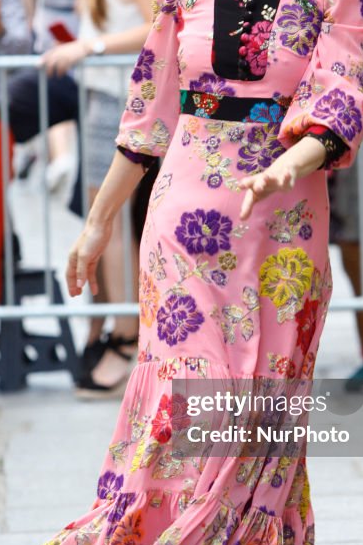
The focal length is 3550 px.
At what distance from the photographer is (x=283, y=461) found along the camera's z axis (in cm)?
746

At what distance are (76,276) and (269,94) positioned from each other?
74cm

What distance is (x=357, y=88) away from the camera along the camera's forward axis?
7.41 metres

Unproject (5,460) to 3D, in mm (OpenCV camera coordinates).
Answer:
(-618, 659, 12477)

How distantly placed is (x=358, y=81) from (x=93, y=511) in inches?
42.2

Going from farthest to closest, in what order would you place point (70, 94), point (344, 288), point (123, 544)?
1. point (344, 288)
2. point (70, 94)
3. point (123, 544)

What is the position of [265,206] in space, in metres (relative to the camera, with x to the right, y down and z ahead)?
(0.18, -0.14, 7.53)

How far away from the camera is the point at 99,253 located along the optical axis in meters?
8.01

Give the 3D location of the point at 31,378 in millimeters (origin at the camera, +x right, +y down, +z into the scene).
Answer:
(-657, 462, 15548)

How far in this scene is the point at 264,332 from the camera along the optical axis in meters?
7.52

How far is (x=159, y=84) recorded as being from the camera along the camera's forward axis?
792 cm

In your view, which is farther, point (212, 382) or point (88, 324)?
point (88, 324)

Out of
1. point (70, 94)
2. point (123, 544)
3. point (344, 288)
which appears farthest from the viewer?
point (344, 288)

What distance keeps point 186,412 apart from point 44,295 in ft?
24.2

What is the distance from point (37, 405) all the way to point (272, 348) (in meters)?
6.90

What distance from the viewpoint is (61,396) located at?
1472cm

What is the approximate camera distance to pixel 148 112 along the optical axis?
7924mm

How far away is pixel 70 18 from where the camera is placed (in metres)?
16.3

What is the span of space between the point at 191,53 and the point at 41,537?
319cm

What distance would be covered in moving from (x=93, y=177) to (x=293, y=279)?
23.0 ft

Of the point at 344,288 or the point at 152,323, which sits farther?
the point at 344,288

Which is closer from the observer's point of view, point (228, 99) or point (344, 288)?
point (228, 99)

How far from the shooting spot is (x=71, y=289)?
8.16 m
